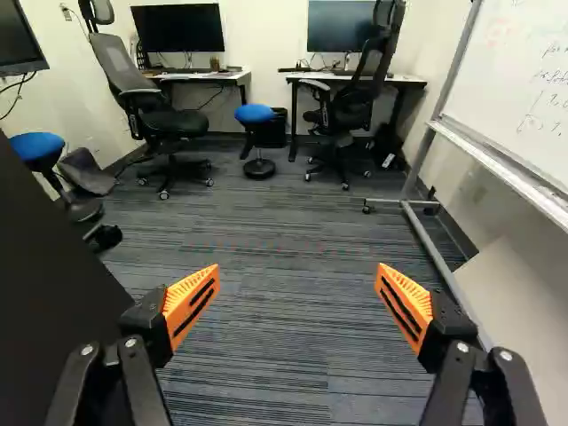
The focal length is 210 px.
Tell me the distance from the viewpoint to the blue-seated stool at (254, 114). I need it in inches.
65.8 in

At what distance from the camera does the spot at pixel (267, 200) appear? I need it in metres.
1.771 m

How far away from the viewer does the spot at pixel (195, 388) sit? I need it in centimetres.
81.1 cm

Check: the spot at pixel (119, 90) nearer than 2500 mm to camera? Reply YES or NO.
YES

